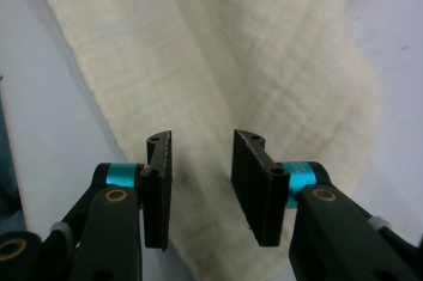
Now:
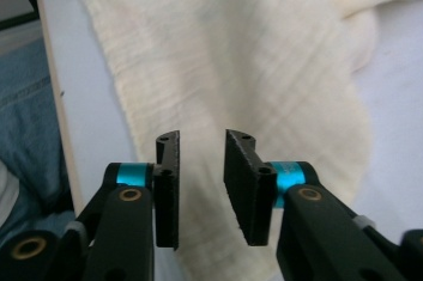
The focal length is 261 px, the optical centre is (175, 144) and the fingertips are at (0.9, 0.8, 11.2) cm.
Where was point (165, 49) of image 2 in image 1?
[134, 20]
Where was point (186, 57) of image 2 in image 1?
[159, 29]
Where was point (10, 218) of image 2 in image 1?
out of view
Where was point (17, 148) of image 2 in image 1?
out of view
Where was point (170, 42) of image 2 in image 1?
[139, 12]
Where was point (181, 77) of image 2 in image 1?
[156, 51]
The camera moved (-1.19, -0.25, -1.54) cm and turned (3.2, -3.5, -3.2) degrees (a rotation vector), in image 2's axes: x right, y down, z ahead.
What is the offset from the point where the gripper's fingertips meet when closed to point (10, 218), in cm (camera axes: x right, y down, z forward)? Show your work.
Same point in image 1: out of view, so can't triangulate
Depth by eye ≈ 25.0 cm
Right of the camera ≈ -16.0 cm
Down from the camera ≈ 7.2 cm
Offset = (right, down, depth) − fingertips = (-16.0, 7.2, 25.0) − (0.9, 0.8, 11.2) = (-16.9, 6.4, 13.8) cm
Is that point where the fingertips would close? no
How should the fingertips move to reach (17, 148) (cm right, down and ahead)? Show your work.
Same point in image 1: out of view, so can't triangulate
Depth by eye ≈ 28.4 cm
Right of the camera = (x − centre x) × depth / focal length = (17 − 175) × 28.4 / 261 = -17.2 cm
Down from the camera = (y − centre y) × depth / focal length = (148 − 144) × 28.4 / 261 = 0.4 cm
Offset = (right, down, depth) − fingertips = (-17.2, 0.4, 28.4) − (0.9, 0.8, 11.2) = (-18.1, -0.4, 17.2) cm
Is that point where the fingertips would close? no
